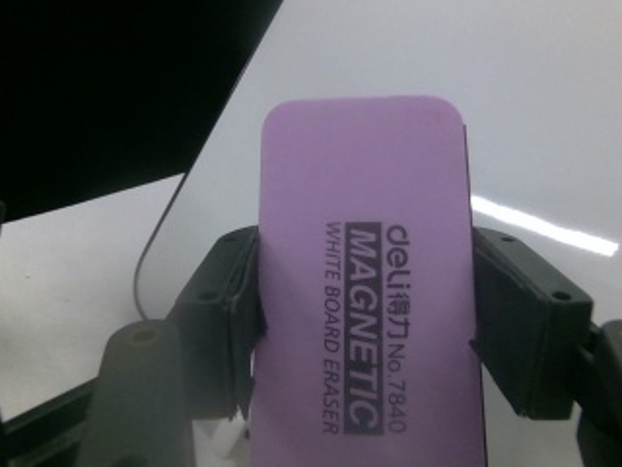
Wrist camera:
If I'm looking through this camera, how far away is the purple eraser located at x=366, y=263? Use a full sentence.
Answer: The purple eraser located at x=366, y=263 has a depth from the camera of 8.5 cm.
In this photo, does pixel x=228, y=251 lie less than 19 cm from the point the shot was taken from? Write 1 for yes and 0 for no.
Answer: 1
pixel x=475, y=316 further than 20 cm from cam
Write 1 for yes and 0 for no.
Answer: 0
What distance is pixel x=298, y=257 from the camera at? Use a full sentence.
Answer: The distance between the camera and pixel x=298, y=257 comes out to 8.8 cm.
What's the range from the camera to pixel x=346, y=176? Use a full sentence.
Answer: Relative to the camera, pixel x=346, y=176 sits at a depth of 8.8 cm.
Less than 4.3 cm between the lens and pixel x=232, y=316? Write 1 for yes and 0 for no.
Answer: 0
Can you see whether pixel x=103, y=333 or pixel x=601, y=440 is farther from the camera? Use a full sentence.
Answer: Of pixel x=103, y=333 and pixel x=601, y=440, the one sitting further away is pixel x=103, y=333.
